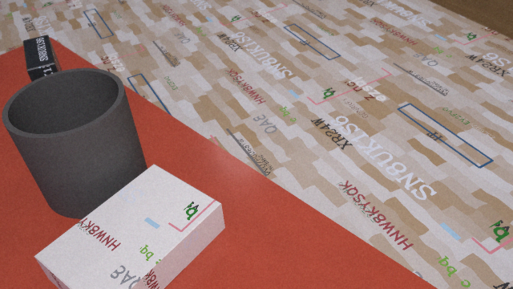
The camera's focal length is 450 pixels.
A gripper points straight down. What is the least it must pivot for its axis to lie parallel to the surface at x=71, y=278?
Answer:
90 deg
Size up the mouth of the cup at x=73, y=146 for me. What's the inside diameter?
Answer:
0.072 m
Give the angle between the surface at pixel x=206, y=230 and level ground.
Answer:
90 deg
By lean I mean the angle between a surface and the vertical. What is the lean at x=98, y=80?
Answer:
0 deg
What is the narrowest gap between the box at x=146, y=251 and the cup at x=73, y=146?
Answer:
0.010 m
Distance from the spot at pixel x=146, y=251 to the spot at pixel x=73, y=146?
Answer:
0.081 m
